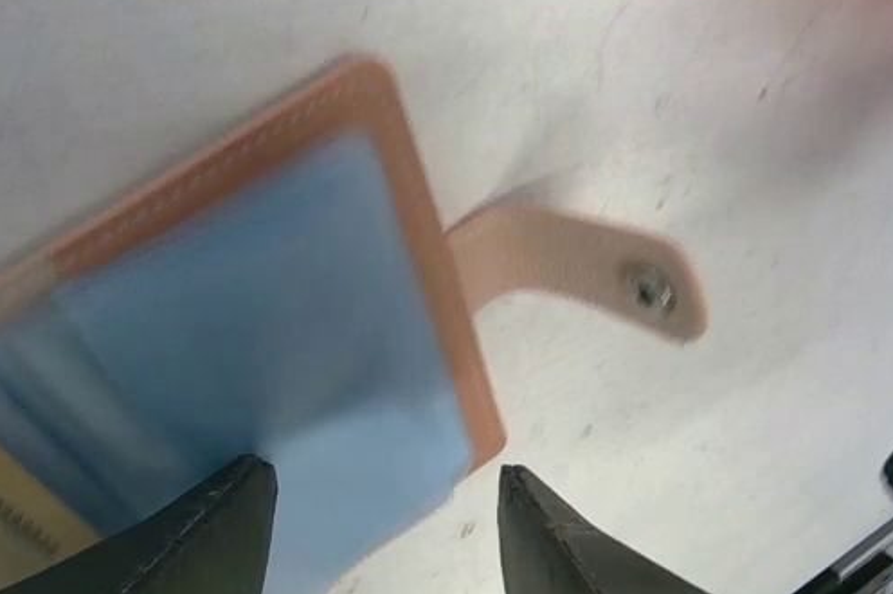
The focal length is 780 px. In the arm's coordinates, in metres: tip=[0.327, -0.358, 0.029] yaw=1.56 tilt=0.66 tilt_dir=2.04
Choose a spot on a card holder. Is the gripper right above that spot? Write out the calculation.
Card holder: at (233, 324)
Spot straight below the gripper: (335, 432)
Error right in the picture ≈ -0.019 m
Error up in the picture ≈ 0.032 m
Picture right, in the arm's axes = (cos(yaw), sin(yaw)) = (cos(1.56), sin(1.56)) = (0.011, 1.000)
Picture up, in the arm's axes = (-sin(yaw), cos(yaw)) = (-1.000, 0.011)
Move = error right × picture right + error up × picture up = -0.019 × (0.011, 1.000) + 0.032 × (-1.000, 0.011) = (-0.032, -0.019) m
Goal = tip + move = (0.327, -0.358) + (-0.032, -0.019) = (0.295, -0.377) m
Distance to move = √((-0.032)² + (-0.019)²) = 0.037 m
Lined up (within 0.02 m)? 0.037 ≥ 0.02, so no
